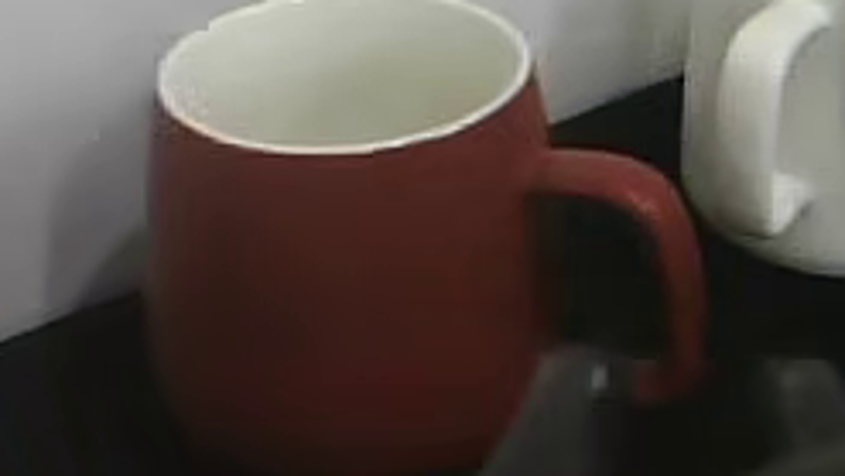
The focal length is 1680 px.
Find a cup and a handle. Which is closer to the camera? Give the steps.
Cup: pixel (354, 162), depth ≈ 32.2 cm
Handle: pixel (764, 203), depth ≈ 40.1 cm
Depths: 32.2 < 40.1
Closer: cup
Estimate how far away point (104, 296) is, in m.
0.412
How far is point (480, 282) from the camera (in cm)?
34.1
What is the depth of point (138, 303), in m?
0.409
